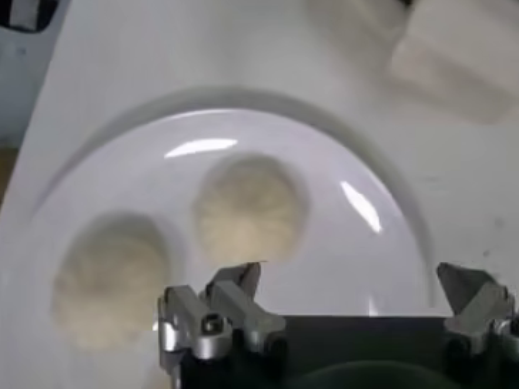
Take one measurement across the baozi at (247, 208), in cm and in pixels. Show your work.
Physical size ≈ 9.1 cm
Edges: (193, 215), (306, 202)
Size in the image = √((306 - 193)² + (215 - 202)²) = 114 px
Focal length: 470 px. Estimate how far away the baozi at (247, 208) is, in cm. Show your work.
Distance = focal length × physical size / size in the image = 470 × 9.1 / 114 = 37.5 cm
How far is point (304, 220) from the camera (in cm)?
38.5
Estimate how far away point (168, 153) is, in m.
0.364
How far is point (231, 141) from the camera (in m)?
0.372
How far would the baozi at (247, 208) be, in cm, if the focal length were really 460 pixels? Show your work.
Distance = focal length × physical size / size in the image = 460 × 9.1 / 114 = 36.7 cm
